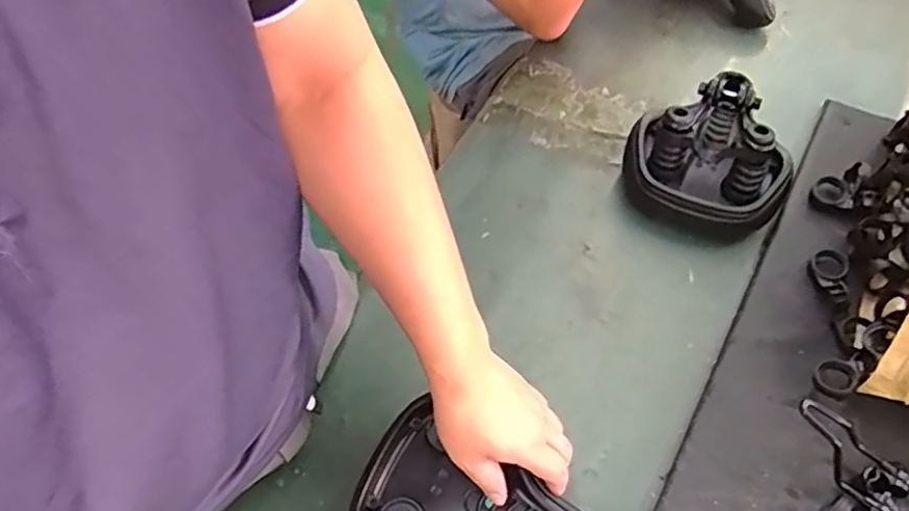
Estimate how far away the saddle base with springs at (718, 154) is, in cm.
76.0
